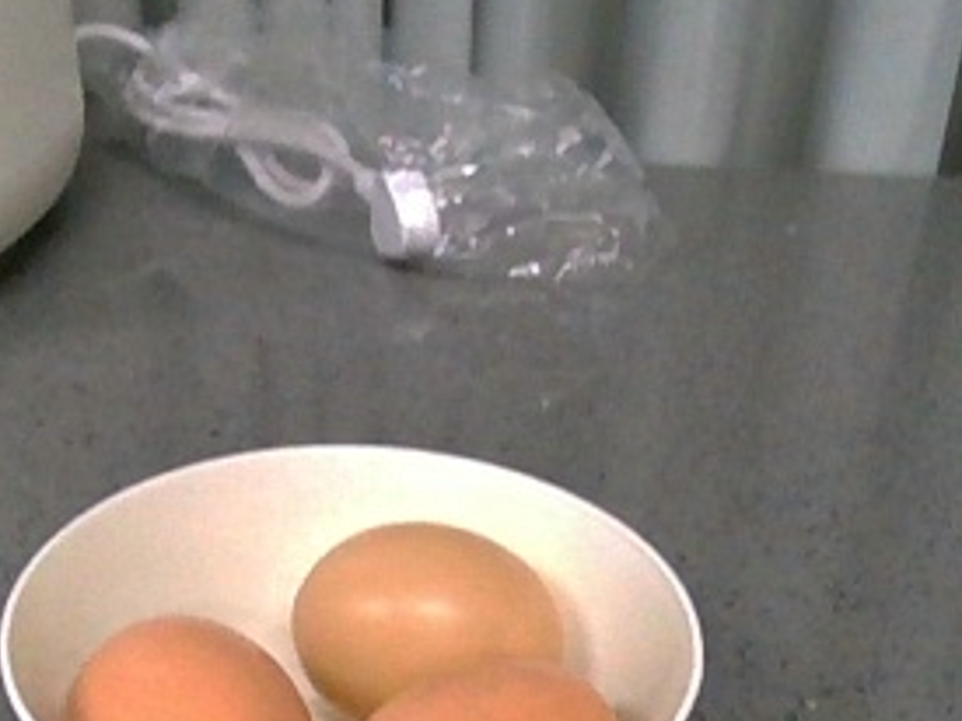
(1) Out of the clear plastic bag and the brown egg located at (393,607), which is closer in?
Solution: brown egg
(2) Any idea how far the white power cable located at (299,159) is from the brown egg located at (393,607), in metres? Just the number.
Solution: 0.338
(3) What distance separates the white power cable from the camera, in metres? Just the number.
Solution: 0.550
